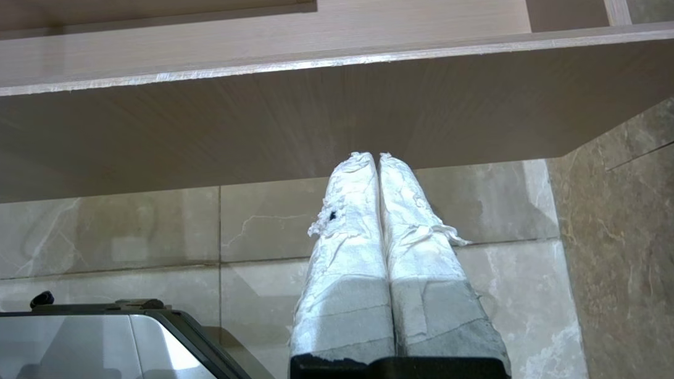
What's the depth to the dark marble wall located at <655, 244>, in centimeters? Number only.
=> 46.3
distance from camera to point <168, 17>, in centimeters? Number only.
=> 47.9
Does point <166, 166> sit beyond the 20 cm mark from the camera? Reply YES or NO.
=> YES
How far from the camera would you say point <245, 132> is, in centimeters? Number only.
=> 33.2
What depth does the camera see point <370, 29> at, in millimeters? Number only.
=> 469
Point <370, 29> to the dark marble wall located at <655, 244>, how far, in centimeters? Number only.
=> 41.8
